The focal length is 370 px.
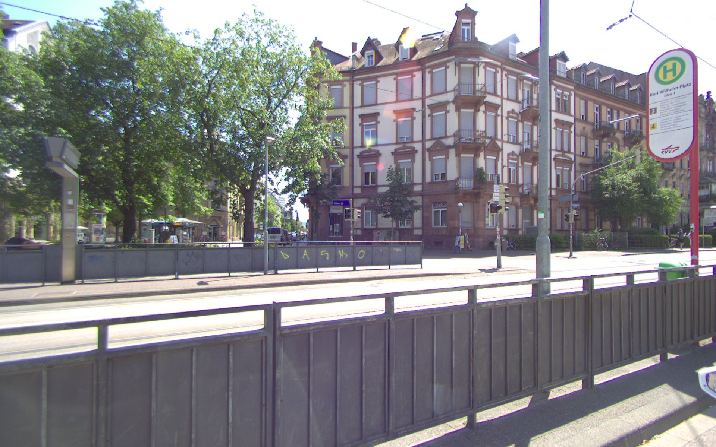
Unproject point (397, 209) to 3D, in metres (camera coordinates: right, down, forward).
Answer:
(2.84, -1.25, 28.30)

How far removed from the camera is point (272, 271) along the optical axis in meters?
11.5

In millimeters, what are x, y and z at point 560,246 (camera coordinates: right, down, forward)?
(15946, 1540, 29349)

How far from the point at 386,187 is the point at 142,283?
20.6m

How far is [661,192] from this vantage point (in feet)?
107

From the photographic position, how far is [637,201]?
31.9 metres

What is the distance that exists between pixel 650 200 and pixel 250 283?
123 ft

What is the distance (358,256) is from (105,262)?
24.7 feet

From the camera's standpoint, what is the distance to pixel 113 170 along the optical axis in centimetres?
2026

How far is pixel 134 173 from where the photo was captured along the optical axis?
18167 mm

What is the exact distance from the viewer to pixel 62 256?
9129mm

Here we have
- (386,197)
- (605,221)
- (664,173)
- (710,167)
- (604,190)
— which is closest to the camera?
(386,197)

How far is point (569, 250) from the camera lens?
89.9 feet

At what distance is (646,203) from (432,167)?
1982 cm

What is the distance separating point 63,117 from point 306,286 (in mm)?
14066

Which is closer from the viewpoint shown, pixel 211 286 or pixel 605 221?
pixel 211 286

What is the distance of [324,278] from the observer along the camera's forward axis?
10473mm

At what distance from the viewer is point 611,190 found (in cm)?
3262

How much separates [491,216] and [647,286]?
2871 centimetres

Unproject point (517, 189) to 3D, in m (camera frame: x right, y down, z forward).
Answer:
(14.09, -3.22, 33.03)

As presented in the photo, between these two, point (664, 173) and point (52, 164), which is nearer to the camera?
point (52, 164)

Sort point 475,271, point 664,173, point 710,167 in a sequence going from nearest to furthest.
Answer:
point 475,271
point 664,173
point 710,167

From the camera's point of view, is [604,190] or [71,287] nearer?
[71,287]
